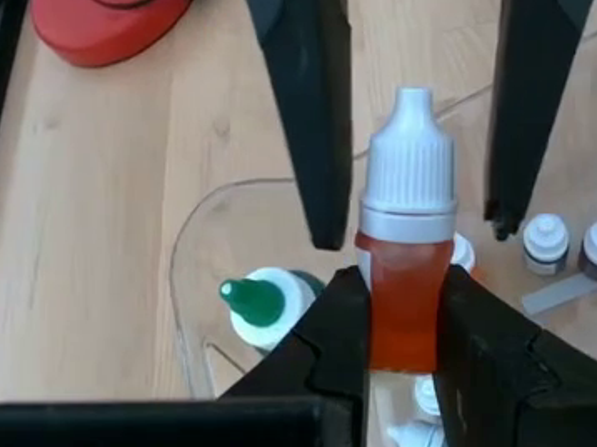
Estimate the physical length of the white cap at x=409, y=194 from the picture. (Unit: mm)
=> Approximately 27 mm
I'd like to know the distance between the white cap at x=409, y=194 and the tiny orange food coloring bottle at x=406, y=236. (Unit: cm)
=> Approximately 0.7 cm
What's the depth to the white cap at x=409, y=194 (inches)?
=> Approximately 3.6 in
